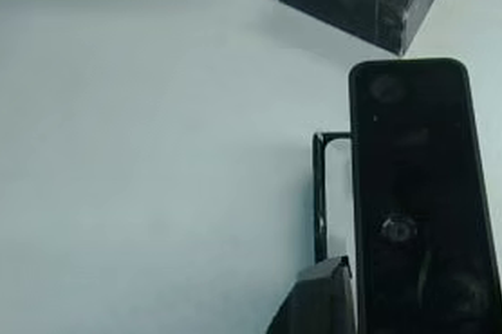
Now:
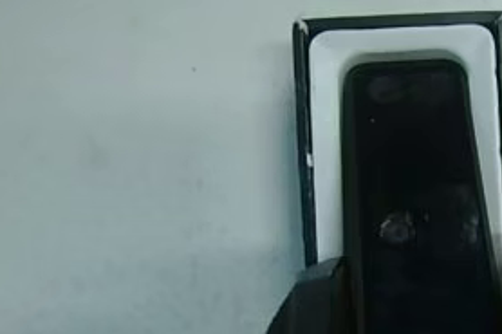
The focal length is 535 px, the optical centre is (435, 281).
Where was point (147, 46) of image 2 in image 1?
[204, 146]
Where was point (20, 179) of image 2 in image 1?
[101, 235]
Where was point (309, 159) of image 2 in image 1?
[322, 219]
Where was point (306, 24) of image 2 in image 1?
[322, 134]
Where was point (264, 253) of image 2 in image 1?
[281, 291]
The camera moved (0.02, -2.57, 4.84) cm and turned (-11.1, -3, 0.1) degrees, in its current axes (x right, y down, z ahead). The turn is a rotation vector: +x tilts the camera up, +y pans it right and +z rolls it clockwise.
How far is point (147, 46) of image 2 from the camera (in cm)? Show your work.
Same point in image 1: (204, 146)
Lens distortion: small
With the camera's turn undone = (204, 146) rotated by (11.1, 3, -0.1) degrees = (221, 33)
Parallax in x = 221 - 147 = 74 px
Pixels from centre = 221 - 435 = -214 px
Depth = (focal length × move right - pixels from centre × move ahead) / parallax = (535 × 0.02 - (-214) × 4.84) / 74 = (10.7 - (-1035.76)) / 74 = 1046.46 / 74 = 14.1 cm
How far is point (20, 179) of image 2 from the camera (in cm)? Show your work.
Same point in image 1: (101, 235)
Lens distortion: small
With the camera's turn undone = (101, 235) rotated by (11.1, 3, -0.1) degrees = (128, 131)
Parallax in x = 128 - 20 = 108 px
Pixels from centre = 128 - 435 = -307 px
Depth = (focal length × move right - pixels from centre × move ahead) / parallax = (535 × 0.02 - (-307) × 4.84) / 108 = (10.7 - (-1485.88)) / 108 = 1496.58 / 108 = 13.9 cm
